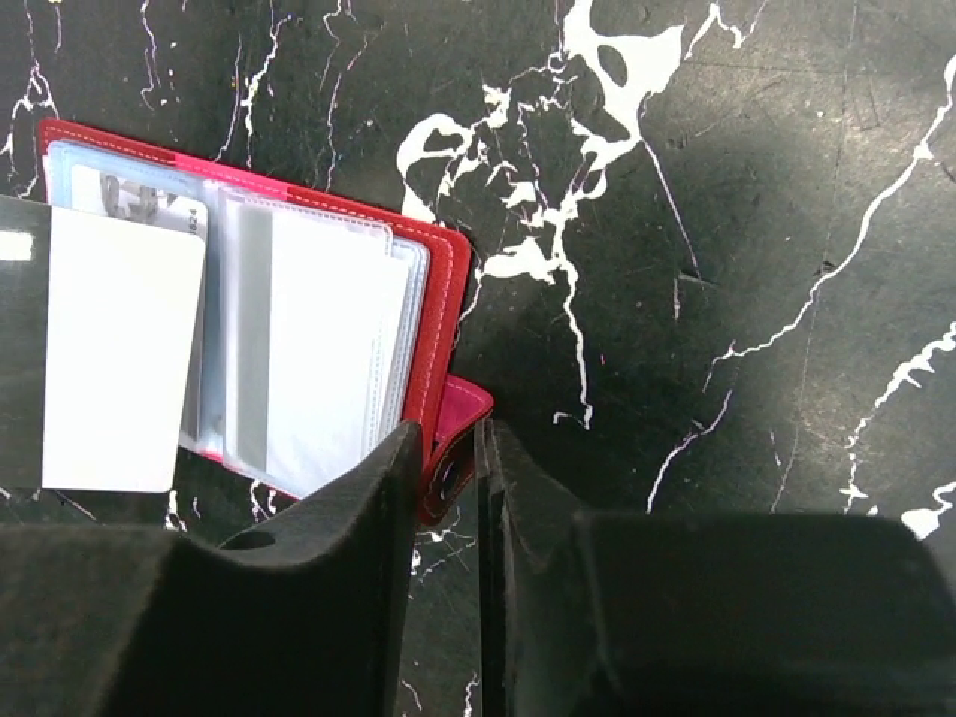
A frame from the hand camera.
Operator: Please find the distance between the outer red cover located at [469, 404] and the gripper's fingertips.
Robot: 2 cm away.
